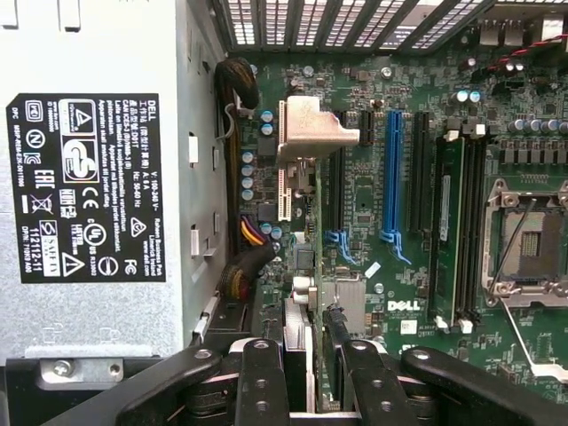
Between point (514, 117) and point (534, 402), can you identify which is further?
point (514, 117)

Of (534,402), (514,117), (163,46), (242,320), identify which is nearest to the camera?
(534,402)

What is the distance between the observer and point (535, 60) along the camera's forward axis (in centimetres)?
26.1

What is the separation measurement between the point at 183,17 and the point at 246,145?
0.450ft

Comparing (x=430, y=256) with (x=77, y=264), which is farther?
(x=430, y=256)

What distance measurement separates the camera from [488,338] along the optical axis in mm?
283

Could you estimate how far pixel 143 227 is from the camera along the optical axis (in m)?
0.12

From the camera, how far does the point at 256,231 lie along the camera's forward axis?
9.16 inches

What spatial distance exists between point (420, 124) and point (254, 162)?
0.409 ft

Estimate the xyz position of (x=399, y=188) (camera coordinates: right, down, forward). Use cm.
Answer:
(8.9, -2.2, 26.7)

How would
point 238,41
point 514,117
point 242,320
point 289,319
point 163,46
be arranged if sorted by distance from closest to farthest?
point 163,46, point 289,319, point 242,320, point 238,41, point 514,117

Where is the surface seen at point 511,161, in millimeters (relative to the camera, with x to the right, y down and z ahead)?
(173, -42, 262)

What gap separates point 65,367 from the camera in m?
0.13

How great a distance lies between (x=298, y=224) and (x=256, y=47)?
0.13 meters

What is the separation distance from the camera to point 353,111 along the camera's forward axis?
0.857 ft

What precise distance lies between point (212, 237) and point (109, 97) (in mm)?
101

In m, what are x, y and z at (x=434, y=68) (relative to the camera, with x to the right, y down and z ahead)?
(0.114, -0.112, 0.260)

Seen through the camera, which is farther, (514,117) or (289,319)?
(514,117)

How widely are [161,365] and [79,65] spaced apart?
9.8 cm

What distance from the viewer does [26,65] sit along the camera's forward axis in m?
0.11

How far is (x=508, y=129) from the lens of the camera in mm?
265

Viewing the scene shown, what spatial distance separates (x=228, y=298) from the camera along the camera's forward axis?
201mm

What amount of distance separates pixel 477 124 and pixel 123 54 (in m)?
0.25
